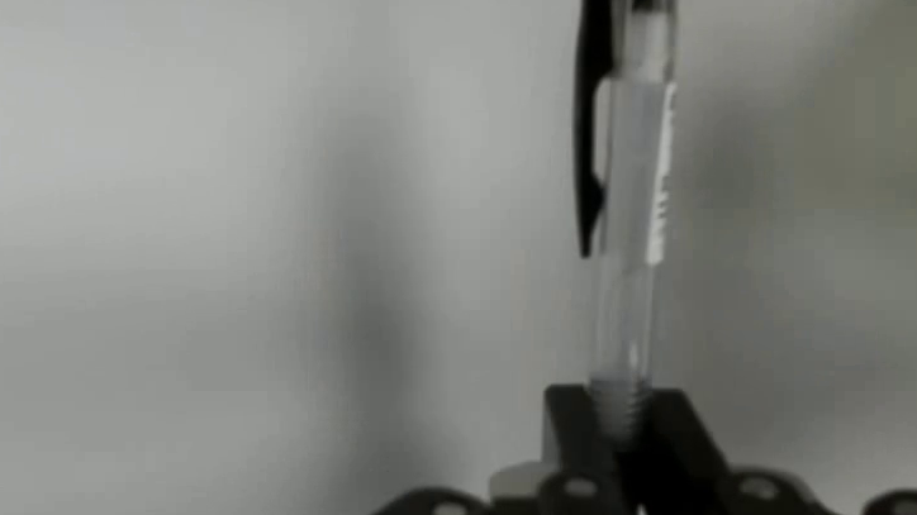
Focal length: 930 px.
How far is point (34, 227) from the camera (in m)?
0.194
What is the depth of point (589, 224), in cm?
15.7
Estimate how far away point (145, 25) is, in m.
0.180
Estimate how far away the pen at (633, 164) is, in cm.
15.0
